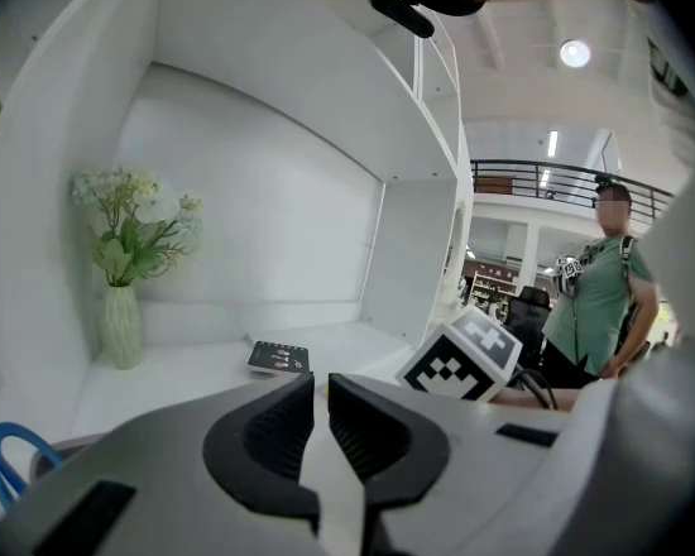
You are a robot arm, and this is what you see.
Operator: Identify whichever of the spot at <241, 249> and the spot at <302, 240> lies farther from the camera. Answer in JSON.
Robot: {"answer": "spot at <302, 240>"}
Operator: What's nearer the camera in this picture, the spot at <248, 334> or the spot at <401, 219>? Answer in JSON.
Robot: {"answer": "spot at <248, 334>"}
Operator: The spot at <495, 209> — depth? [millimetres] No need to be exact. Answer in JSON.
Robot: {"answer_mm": 3382}
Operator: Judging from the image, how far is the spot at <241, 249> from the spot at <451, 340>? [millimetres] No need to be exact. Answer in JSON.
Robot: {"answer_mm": 375}
